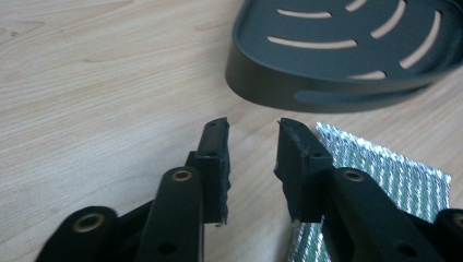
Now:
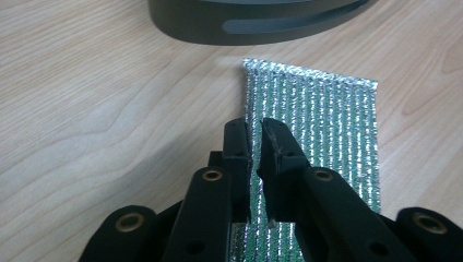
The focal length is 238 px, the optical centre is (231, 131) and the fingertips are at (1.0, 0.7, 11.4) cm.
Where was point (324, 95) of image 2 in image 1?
[394, 174]
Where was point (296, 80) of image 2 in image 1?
[366, 153]
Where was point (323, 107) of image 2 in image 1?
[392, 186]
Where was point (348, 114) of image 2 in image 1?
[419, 200]
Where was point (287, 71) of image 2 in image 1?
[358, 142]
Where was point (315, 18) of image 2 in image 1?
[374, 97]
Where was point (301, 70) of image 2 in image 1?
[371, 145]
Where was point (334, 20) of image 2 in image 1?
[391, 100]
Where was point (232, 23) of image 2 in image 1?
[302, 93]
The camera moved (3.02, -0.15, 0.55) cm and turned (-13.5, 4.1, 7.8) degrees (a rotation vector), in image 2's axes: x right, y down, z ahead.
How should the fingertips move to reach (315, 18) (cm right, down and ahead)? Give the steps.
Match in image 1: (374, 97)
Lens distortion: small
Corrected for the turn = (374, 97) rotated by (13.5, -4.1, -7.8) degrees = (351, 20)
Disparity in x = 351 - 315 = 36 px
Pixels from centre = 351 - 231 = 120 px
Depth = (focal length * move right - pixels from centre * move ahead) / disparity = (238 * 3.02 - 120 * 0.55) / 36 = (718.76 - 66) / 36 = 652.76 / 36 = 18.1 cm
Right of the camera = (x - centre x) * depth / focal length = (315 - 231) * 18.1 / 238 = 6.4 cm
Down from the camera = (y - centre y) * depth / focal length = (18 - 131) * 18.1 / 238 = -8.6 cm
Offset = (right, down, depth) - fingertips = (6.4, -8.6, 18.1) - (1.0, 0.7, 11.4) = (5.4, -9.3, 6.7) cm
Between the fingers? no
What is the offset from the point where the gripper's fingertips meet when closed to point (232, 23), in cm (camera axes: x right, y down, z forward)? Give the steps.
Match in image 1: (302, 93)
Lens distortion: small
Corrected for the turn = (302, 93) rotated by (13.5, -4.1, -7.8) degrees = (278, 25)
Disparity in x = 278 - 232 = 46 px
Pixels from centre = 278 - 231 = 47 px
Depth = (focal length * move right - pixels from centre * move ahead) / disparity = (238 * 3.02 - 47 * 0.55) / 46 = (718.76 - 25.85) / 46 = 692.91 / 46 = 15.1 cm
Right of the camera = (x - centre x) * depth / focal length = (232 - 231) * 15.1 / 238 = 0.1 cm
Down from the camera = (y - centre y) * depth / focal length = (23 - 131) * 15.1 / 238 = -6.9 cm
Offset = (right, down, depth) - fingertips = (0.1, -6.9, 15.1) - (1.0, 0.7, 11.4) = (-0.9, -7.6, 3.7) cm
Between the fingers? no
